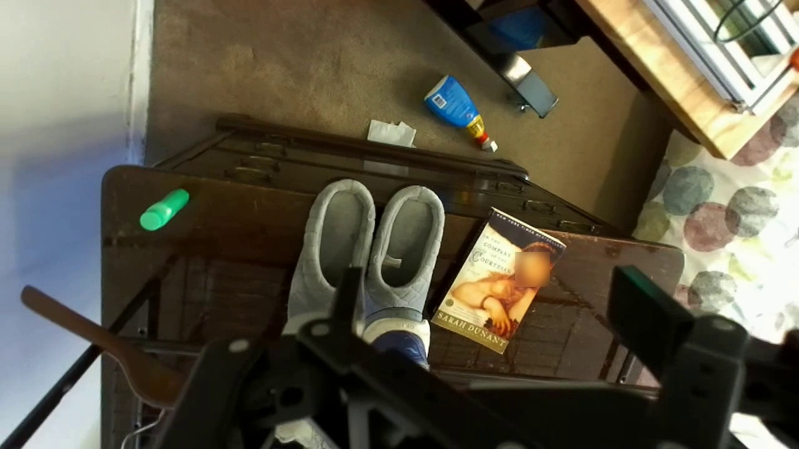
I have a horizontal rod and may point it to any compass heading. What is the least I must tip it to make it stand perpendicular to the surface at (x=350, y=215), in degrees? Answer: Approx. 89°
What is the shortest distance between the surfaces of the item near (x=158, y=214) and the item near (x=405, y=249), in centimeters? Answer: Approx. 25.0cm
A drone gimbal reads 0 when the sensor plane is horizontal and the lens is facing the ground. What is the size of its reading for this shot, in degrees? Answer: Approx. 22°
